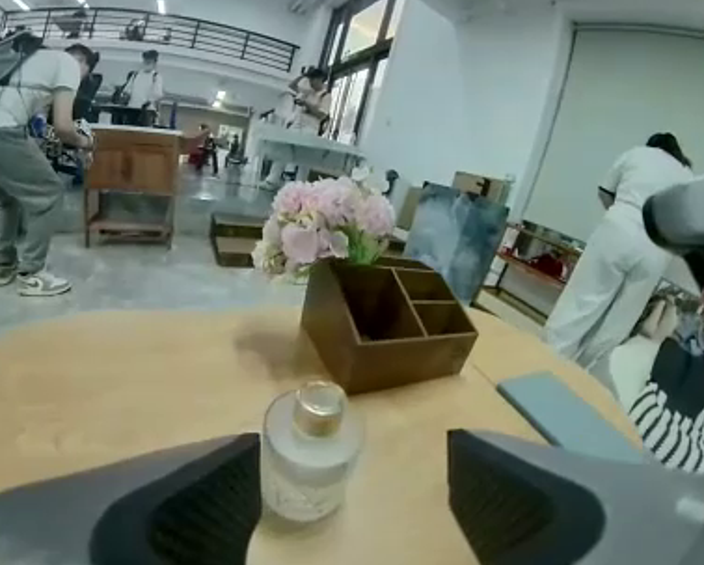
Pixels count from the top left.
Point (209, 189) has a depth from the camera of 7.9 feet.
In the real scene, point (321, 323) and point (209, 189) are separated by 8.6 feet, point to point.
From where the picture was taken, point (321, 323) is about 1.1 feet away.
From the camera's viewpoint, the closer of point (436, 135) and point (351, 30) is point (436, 135).
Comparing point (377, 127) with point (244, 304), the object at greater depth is point (377, 127).
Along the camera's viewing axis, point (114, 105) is 6.6 feet out.
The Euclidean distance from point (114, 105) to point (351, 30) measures 13.1 feet.
